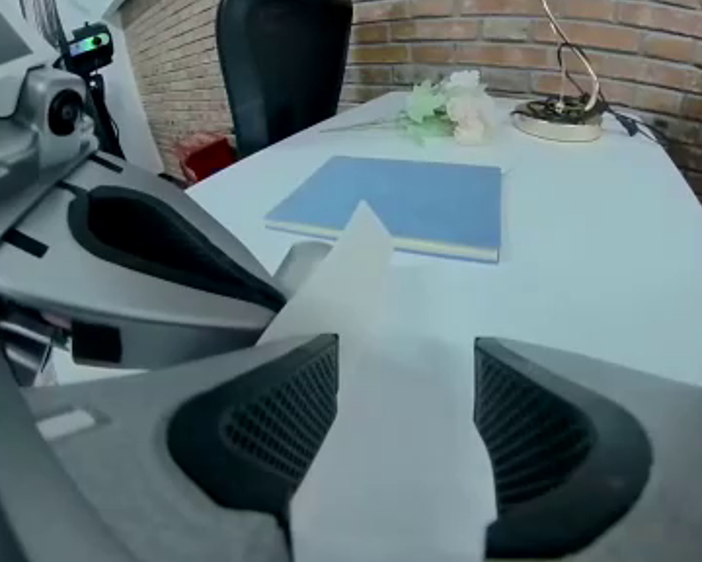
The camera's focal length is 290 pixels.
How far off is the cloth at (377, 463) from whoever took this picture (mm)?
Its depth is about 132 millimetres.
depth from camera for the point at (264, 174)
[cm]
About 36.9 centimetres.
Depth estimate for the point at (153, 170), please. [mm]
Approximately 2233 millimetres.
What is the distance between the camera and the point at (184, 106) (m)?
Maybe 1.443 metres.
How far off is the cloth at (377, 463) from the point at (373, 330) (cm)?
It's about 7.3 centimetres.
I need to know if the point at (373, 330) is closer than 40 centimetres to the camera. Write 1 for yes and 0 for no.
1
